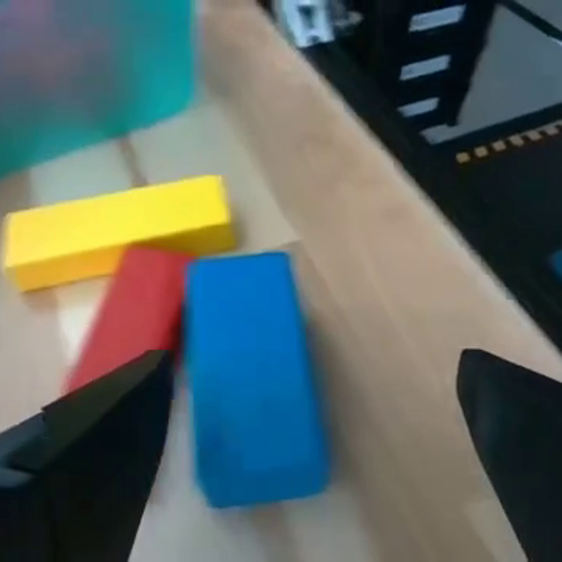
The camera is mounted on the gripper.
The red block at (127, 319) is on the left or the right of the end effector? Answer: left
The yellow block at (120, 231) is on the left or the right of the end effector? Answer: left
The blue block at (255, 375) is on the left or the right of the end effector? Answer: left
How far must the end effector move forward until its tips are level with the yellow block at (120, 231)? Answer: 69 mm
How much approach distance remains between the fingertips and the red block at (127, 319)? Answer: 41 mm
